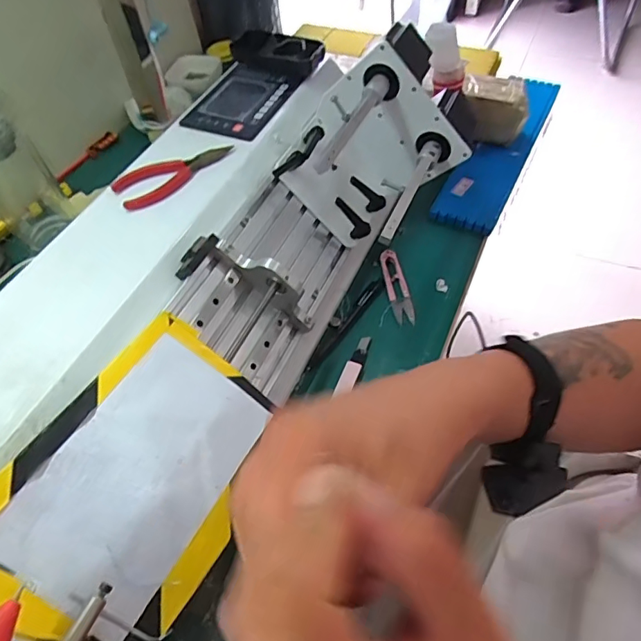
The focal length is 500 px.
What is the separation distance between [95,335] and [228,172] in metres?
0.204

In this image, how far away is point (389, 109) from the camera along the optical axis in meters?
0.487

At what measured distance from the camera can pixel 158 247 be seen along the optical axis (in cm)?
44.1

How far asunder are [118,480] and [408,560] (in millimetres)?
243

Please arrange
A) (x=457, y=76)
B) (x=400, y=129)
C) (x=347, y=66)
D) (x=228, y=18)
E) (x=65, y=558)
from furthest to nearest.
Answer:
1. (x=228, y=18)
2. (x=347, y=66)
3. (x=457, y=76)
4. (x=400, y=129)
5. (x=65, y=558)

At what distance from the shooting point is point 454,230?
617mm

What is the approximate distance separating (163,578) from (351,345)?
0.893ft

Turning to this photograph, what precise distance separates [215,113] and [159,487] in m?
0.401

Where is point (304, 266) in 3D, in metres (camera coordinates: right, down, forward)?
(-0.016, -0.054, 0.502)

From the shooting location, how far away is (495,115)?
653mm

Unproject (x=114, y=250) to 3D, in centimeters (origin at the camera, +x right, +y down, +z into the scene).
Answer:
(-18.0, -6.1, 43.6)

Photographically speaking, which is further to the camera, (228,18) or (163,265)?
(228,18)

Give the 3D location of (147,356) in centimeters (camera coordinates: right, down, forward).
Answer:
(-12.7, 2.6, 36.7)

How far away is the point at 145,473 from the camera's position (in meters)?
0.339

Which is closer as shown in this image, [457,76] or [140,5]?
[140,5]

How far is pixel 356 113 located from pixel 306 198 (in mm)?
102

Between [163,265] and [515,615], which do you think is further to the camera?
[163,265]

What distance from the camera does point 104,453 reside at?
0.335 m

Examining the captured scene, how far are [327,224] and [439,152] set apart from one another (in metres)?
0.132

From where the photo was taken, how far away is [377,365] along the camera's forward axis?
0.500 m

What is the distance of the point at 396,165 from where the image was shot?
0.539m

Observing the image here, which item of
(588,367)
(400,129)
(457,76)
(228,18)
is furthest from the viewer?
(228,18)

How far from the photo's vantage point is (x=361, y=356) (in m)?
0.504
